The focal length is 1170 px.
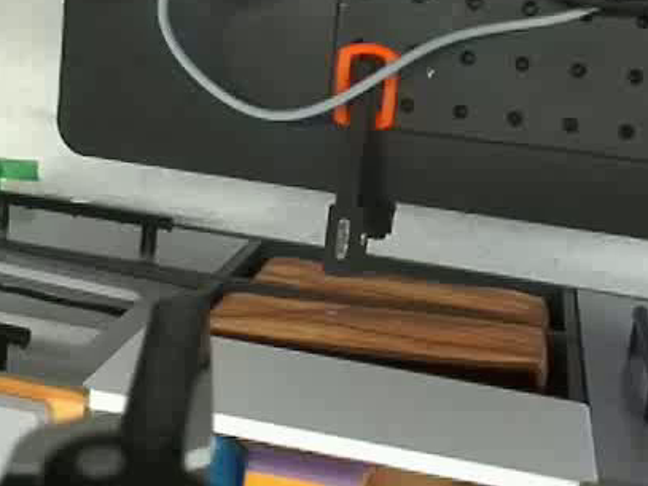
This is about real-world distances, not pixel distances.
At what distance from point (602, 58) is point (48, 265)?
0.721 metres

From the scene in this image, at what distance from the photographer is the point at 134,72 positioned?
606 millimetres

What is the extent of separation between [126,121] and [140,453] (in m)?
0.509

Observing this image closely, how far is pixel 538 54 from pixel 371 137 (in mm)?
90

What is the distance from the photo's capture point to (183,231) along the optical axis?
131.7cm

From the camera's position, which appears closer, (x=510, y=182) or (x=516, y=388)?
(x=510, y=182)

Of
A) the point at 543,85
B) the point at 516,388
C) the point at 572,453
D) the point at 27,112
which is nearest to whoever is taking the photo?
the point at 543,85

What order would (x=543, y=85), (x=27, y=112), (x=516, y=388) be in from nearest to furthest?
(x=543, y=85), (x=516, y=388), (x=27, y=112)

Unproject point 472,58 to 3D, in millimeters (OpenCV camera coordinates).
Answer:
(71, -89, 557)

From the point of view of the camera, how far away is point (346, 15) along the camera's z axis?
57.0cm

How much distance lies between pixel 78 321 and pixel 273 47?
46.1 centimetres

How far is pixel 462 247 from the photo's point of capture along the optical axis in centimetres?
126.6

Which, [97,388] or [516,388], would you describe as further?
[516,388]

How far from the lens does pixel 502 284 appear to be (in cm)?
122.0

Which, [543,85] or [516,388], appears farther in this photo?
[516,388]

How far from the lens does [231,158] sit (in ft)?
1.985

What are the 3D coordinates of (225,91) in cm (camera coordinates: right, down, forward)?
(-4.9, -7.6, 58.3)

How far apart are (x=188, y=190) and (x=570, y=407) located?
613 millimetres

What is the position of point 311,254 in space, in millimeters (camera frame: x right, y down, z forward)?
(-14, 12, 1263)

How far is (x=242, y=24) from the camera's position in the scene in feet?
1.925

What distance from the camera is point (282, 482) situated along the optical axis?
2.520 ft

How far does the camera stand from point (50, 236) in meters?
1.247

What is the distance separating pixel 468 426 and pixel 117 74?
351 mm
